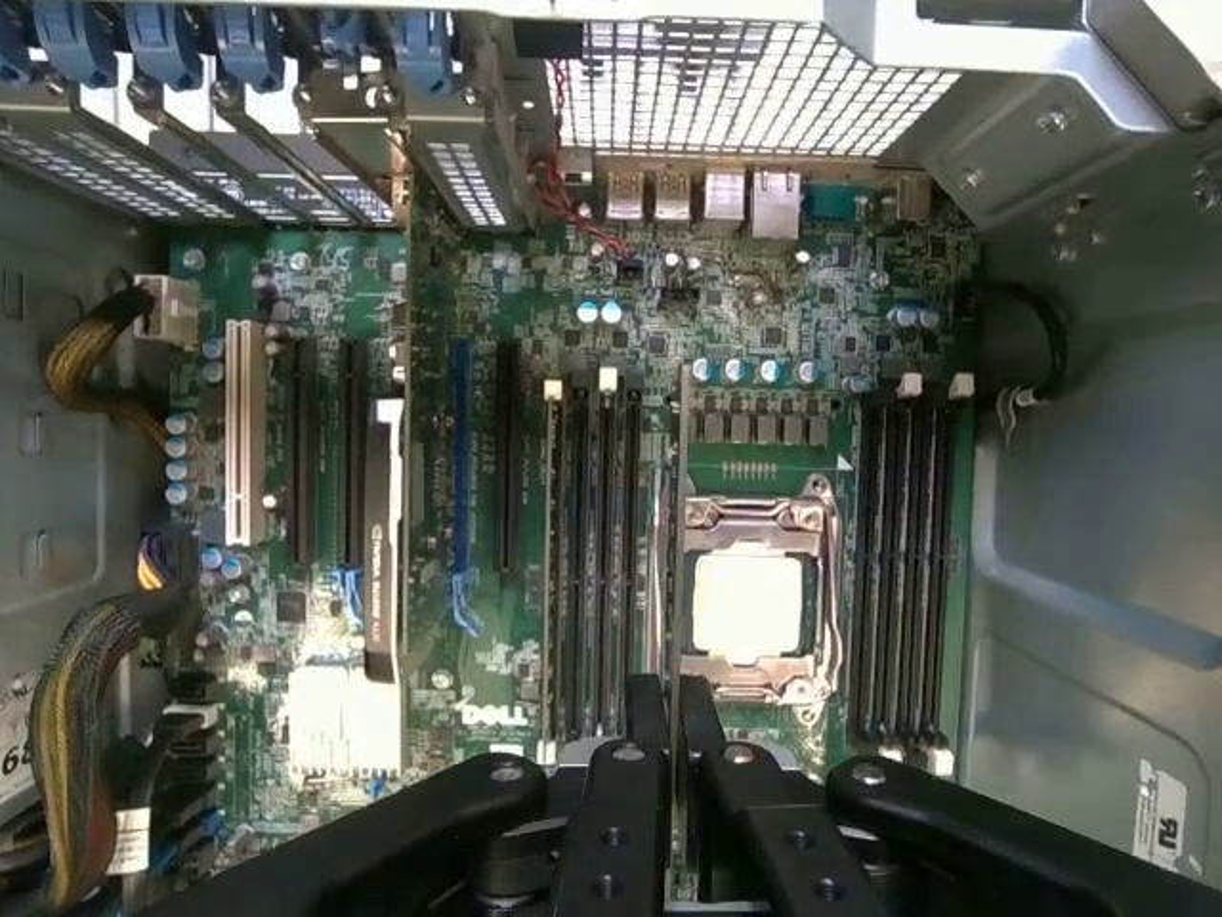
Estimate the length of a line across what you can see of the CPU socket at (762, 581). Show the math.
True size: about 8.2 cm
Opposite edges: (762, 497), (762, 702)
Size in pixels = 702 - 497 = 205 px
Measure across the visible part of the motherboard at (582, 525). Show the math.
True size: about 30.8 cm
Opposite edges: (193, 531), (967, 521)
Size in pixels = sqrt((967 - 193)^2 + (531 - 521)^2) = 774 px
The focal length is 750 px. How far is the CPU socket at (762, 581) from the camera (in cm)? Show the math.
Distance = focal length * true size / size in pixels = 750 * 8.2 / 205 = 30.0 cm
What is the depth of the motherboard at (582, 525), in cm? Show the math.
Distance = focal length * true size / size in pixels = 750 * 30.8 / 774 = 29.8 cm
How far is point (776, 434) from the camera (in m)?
0.298
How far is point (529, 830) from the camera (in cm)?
9.6
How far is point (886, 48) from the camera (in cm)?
16.1
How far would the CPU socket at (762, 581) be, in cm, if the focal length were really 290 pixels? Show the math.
Distance = focal length * true size / size in pixels = 290 * 8.2 / 205 = 11.6 cm
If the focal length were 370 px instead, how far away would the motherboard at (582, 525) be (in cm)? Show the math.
Distance = focal length * true size / size in pixels = 370 * 30.8 / 774 = 14.7 cm
